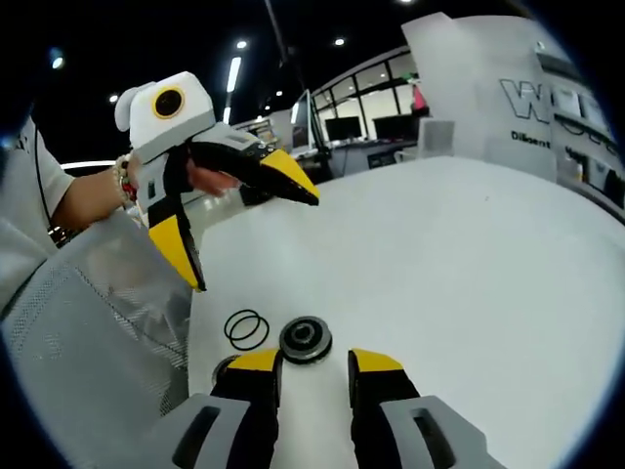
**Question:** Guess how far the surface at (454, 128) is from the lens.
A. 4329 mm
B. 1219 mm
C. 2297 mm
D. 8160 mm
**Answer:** B

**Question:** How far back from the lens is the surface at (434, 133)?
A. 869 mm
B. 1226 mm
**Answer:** B

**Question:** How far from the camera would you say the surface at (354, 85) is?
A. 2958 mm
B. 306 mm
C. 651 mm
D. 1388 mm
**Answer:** A

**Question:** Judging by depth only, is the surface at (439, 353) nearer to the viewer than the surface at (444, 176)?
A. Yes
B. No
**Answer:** A

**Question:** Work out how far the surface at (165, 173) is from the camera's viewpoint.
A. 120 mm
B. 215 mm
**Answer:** A

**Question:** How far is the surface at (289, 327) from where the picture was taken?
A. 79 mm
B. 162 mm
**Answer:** B

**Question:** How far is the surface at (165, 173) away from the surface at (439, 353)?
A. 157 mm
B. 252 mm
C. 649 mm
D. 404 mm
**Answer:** B

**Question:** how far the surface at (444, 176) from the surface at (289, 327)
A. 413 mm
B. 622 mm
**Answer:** B

